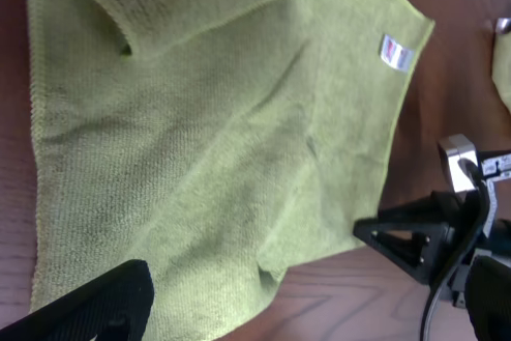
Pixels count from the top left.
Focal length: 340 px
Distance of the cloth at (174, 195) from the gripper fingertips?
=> 10.4 centimeters
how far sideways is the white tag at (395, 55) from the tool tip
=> right: 8.8 centimeters
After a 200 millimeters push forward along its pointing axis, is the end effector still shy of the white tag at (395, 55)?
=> yes
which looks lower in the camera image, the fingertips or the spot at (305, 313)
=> the spot at (305, 313)
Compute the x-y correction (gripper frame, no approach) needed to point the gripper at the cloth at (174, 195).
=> left: 6.6 centimeters, down: 2.3 centimeters
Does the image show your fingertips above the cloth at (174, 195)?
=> no
